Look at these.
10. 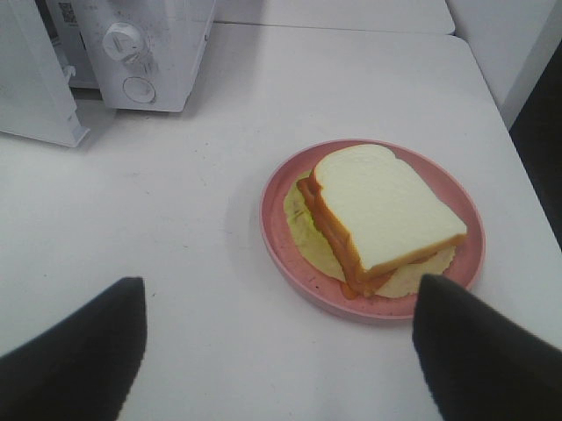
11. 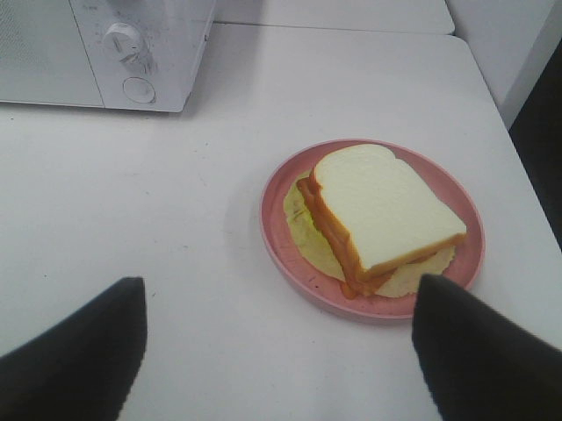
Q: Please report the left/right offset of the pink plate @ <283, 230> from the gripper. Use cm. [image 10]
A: right 0.8 centimeters
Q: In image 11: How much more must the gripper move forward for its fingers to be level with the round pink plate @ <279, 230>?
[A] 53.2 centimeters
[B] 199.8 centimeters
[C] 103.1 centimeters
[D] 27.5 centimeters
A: D
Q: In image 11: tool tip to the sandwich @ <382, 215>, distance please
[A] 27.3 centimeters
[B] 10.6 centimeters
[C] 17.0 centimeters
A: A
